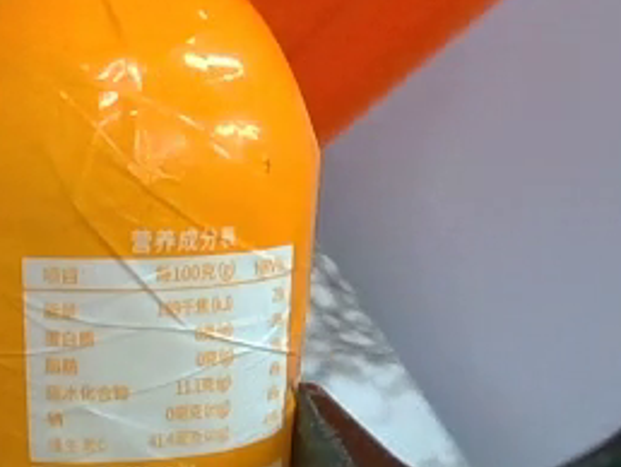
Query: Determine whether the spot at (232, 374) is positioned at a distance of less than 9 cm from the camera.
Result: No
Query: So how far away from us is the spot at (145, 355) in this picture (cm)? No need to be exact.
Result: 11 cm
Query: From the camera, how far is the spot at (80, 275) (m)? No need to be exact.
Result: 0.11 m
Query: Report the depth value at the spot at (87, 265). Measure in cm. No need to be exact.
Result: 11 cm
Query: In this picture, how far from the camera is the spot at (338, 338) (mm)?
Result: 730 mm
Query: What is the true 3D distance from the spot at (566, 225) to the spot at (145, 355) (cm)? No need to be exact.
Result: 66 cm
